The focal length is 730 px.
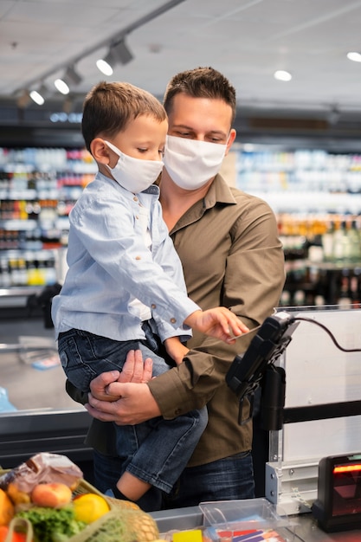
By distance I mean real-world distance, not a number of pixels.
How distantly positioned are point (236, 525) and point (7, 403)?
2332mm

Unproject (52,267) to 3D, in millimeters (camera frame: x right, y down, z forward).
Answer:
(-2119, -50, 12031)

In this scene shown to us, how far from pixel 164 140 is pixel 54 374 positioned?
3.36 metres

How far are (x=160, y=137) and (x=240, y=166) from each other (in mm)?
10925

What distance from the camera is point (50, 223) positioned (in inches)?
464

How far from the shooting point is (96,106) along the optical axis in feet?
5.46

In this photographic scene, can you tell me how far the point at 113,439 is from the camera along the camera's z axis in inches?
71.8

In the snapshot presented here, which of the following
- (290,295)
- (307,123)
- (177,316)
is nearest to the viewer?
(177,316)

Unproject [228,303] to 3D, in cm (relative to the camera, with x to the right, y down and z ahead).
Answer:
(11, 8, 173)

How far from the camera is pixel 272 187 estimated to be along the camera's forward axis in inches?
492

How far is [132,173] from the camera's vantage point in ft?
5.46

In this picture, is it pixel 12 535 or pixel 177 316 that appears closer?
pixel 12 535

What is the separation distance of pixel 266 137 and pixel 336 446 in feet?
35.0

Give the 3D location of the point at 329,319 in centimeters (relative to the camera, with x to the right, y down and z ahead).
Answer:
(34, 11, 167)

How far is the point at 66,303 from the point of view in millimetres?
1668

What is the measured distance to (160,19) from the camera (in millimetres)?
6309

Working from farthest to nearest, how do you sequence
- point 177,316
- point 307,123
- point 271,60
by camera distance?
point 307,123, point 271,60, point 177,316

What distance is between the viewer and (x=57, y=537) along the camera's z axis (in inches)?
45.3

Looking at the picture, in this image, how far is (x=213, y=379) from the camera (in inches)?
65.2

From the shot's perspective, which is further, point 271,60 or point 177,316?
point 271,60

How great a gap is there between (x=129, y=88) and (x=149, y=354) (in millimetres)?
616

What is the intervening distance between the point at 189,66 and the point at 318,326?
7.43 m

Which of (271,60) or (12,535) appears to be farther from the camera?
(271,60)
